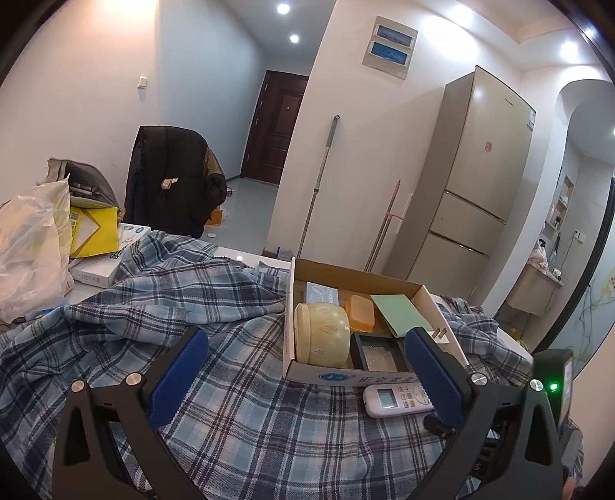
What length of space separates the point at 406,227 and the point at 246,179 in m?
3.451

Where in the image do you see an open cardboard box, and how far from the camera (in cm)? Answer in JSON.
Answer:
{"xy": [327, 375], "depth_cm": 20.6}

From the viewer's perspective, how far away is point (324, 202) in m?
1.643

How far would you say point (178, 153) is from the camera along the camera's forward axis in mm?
1096

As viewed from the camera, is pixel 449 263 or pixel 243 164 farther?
pixel 243 164

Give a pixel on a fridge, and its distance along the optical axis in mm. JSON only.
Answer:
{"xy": [481, 184], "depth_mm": 999}

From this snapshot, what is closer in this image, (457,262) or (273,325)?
(273,325)

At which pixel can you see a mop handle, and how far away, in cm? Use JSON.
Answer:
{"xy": [319, 178], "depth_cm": 154.7}

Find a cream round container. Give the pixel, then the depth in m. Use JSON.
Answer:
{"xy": [323, 332], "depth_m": 0.200}

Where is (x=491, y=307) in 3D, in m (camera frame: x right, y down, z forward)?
(1.445, 0.371, 1.412)

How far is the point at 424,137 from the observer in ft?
4.437

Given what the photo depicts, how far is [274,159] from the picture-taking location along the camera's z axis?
393.4 centimetres

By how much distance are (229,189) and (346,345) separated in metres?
3.430

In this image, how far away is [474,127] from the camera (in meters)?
0.873

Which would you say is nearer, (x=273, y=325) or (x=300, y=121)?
(x=273, y=325)

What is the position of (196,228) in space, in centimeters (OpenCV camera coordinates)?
(-70.8, -19.8, 138.3)

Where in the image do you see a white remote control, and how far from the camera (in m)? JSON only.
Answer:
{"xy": [396, 398], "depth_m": 0.206}

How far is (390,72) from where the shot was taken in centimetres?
117.5

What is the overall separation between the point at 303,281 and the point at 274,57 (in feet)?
15.027

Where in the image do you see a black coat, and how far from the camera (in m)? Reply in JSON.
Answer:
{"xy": [173, 180], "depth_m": 1.127}

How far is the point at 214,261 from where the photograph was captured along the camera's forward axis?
0.300 meters

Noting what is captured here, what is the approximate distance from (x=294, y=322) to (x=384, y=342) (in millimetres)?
135

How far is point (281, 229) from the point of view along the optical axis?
5.819ft
